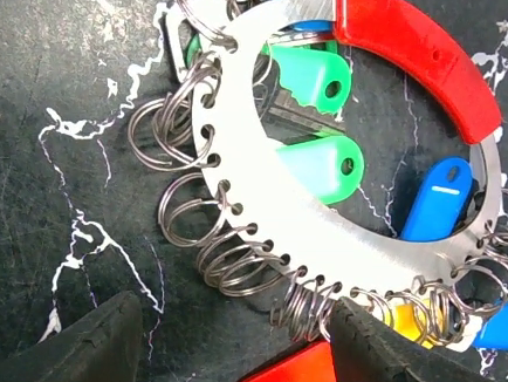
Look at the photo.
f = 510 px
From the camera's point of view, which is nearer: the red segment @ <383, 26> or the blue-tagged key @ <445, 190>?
the red segment

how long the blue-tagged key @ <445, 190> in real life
32 mm

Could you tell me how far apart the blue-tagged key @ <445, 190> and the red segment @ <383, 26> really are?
61 mm

